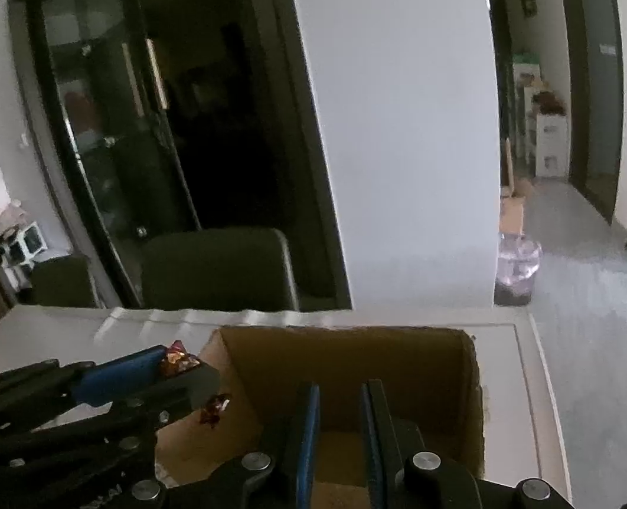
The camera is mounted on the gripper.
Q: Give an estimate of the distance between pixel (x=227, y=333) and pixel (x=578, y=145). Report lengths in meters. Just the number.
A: 3.30
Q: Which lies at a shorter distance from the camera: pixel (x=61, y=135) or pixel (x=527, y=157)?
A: pixel (x=61, y=135)
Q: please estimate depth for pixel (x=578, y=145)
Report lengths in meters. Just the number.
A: 2.42
